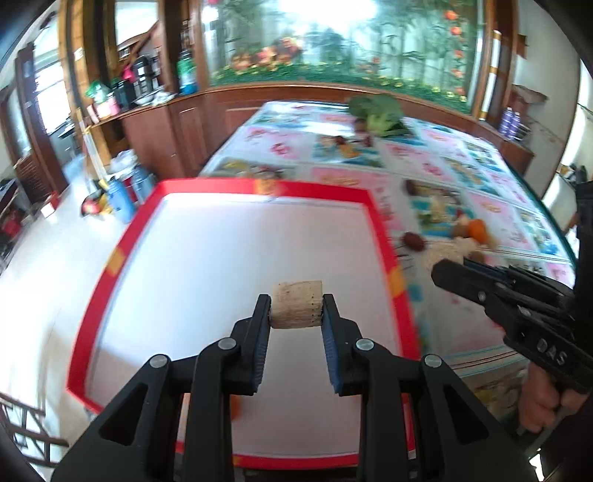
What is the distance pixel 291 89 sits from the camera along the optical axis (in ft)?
3.50

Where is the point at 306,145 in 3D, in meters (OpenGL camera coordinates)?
(0.022, 0.185, -0.397)

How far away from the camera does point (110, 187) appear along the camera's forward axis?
1.12 metres

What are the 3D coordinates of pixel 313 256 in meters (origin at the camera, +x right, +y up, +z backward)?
(0.018, -0.011, -0.217)

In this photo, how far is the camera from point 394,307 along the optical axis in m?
0.17

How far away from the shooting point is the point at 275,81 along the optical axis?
1072 mm

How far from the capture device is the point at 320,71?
1.04 metres

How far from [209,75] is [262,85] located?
38.0 centimetres

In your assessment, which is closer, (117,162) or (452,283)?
(452,283)

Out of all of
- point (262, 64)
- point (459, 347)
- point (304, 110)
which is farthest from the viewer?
point (262, 64)

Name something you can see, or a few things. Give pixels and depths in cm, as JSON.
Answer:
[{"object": "red-rimmed box", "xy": [259, 185], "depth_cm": 25.4}, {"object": "beige cylindrical fruit chunk", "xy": [296, 298], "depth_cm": 10.6}]

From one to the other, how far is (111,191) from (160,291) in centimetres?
151.1

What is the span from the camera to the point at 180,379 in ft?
0.20

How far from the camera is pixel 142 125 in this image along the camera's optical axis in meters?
1.08

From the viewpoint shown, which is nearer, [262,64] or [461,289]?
[461,289]

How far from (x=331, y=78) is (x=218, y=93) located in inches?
26.57

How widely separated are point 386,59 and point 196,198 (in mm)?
1396

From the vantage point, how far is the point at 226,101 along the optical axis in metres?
1.14
